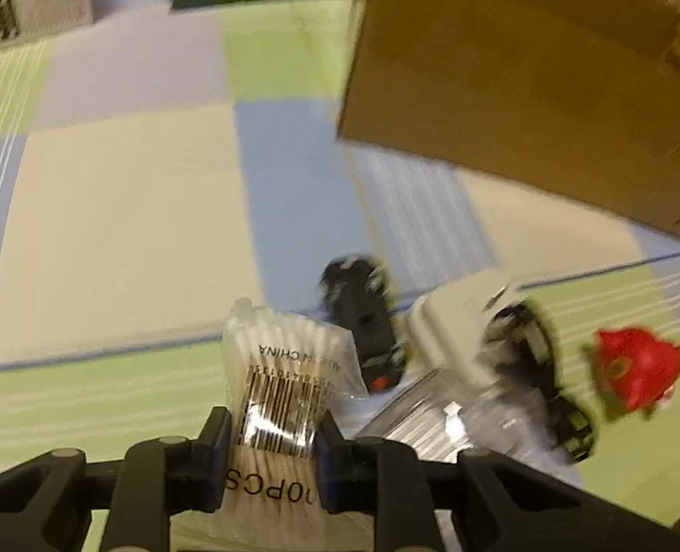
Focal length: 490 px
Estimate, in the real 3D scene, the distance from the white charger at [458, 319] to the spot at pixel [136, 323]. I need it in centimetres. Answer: 15.6 centimetres
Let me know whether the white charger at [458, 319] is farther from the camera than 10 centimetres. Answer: Yes
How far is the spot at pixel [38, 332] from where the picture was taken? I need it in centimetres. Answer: 20.9 centimetres
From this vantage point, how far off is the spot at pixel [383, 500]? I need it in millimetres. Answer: 79 millimetres
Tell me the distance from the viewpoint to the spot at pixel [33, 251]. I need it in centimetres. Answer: 23.1 centimetres
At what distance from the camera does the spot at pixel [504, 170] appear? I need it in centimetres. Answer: 32.0 centimetres
